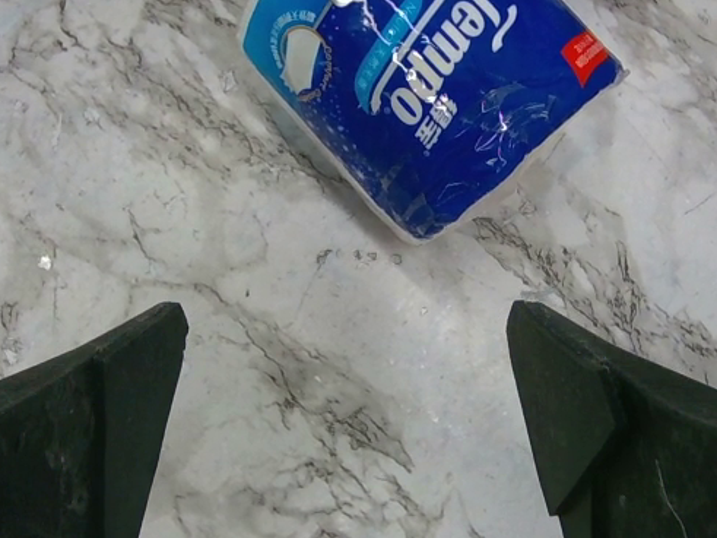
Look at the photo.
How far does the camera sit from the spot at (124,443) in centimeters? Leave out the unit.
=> 11.4
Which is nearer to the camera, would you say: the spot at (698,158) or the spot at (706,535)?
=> spot at (706,535)
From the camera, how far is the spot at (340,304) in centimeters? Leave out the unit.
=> 28.2
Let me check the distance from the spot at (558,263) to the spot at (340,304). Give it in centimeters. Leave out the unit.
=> 11.2
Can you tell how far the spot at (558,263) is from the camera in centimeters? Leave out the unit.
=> 28.9
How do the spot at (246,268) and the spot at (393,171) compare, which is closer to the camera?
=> spot at (393,171)
